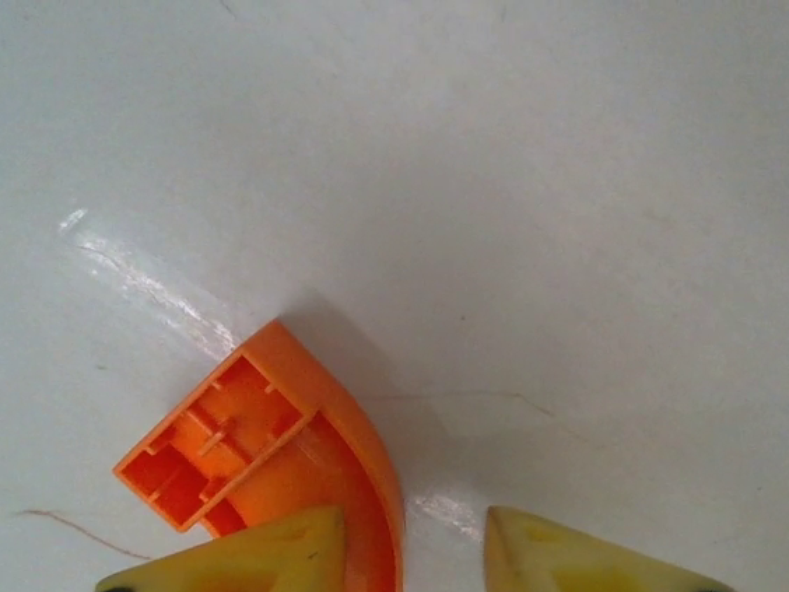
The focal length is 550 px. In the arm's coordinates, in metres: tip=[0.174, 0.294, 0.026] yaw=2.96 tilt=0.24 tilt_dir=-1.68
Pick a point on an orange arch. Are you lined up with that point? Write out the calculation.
Orange arch: at (272, 434)
Spot straight below the gripper: (417, 508)
Gap right in the image ≈ -0.023 m
Gap up in the image ≈ 0.019 m
Image right, in the arm's axes = (cos(yaw), sin(yaw)) = (cos(2.96), sin(2.96)) = (-0.984, 0.181)
Image up, in the arm's axes = (-sin(yaw), cos(yaw)) = (-0.181, -0.984)
Move = gap right × image right + gap up × image up = -0.023 × (-0.984, 0.181) + 0.019 × (-0.181, -0.984) = (0.019, -0.023) m
Target = tip + move = (0.174, 0.294) + (0.019, -0.023) = (0.193, 0.271) m
Length of the move = √(0.019² + (-0.023)²) = 0.030 m
Lined up (within 0.02 m)? 0.030 ≥ 0.02, so no
